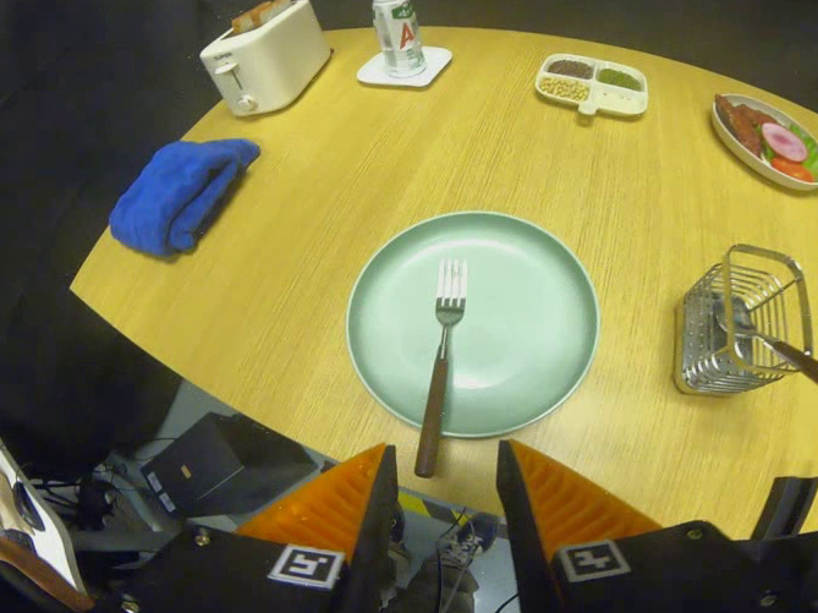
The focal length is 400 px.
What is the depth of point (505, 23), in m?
0.60
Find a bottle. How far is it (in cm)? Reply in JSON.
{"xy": [399, 26], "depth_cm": 44.8}
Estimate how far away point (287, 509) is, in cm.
9.5
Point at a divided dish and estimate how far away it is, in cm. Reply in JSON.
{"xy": [592, 85], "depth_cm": 46.8}
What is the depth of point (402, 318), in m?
0.35
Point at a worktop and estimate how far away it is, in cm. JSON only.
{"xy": [330, 191], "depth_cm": 44.5}
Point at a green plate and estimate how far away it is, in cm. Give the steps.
Position in the image: (526, 326)
Edges: (346, 324), (598, 324)
Size in the image = 598 - 346 = 252 px
True size ≈ 21.1 cm
Depth = focal length * true size / size in the image = 400 * 21.1 / 252 = 33.5 cm
